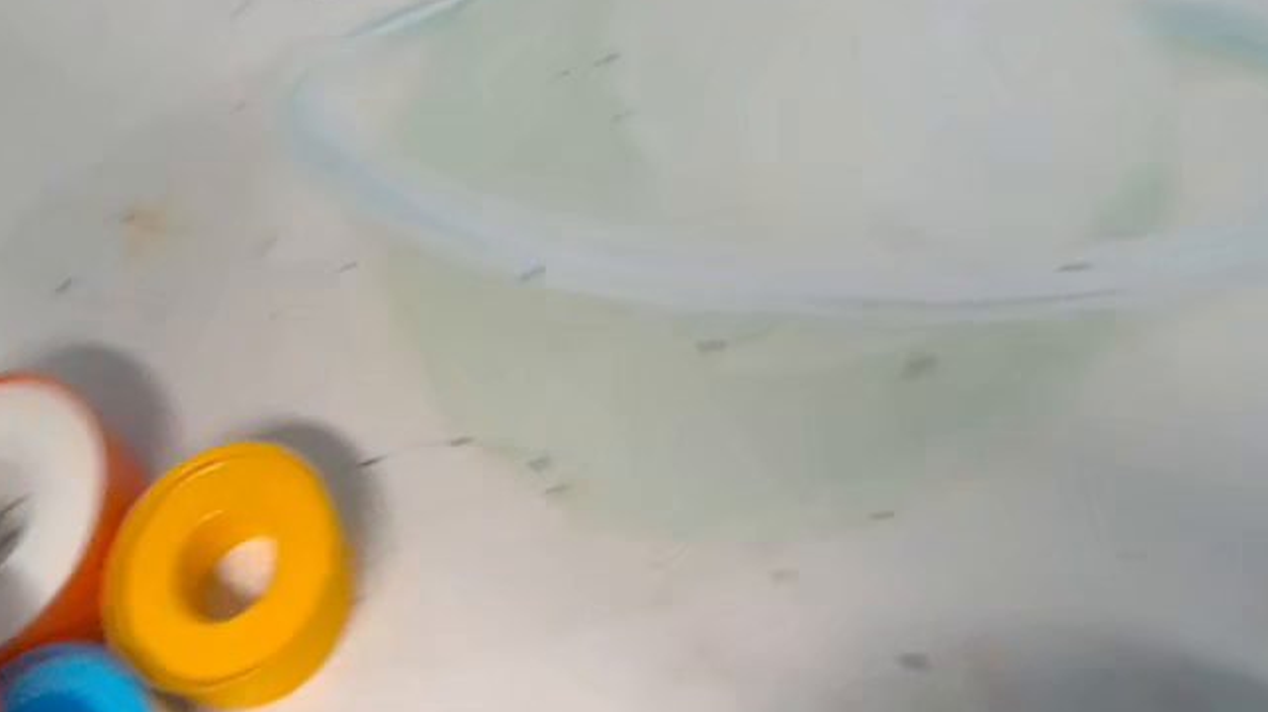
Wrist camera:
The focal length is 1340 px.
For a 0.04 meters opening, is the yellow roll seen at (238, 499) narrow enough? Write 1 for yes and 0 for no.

0

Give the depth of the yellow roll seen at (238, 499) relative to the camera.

32.1 centimeters

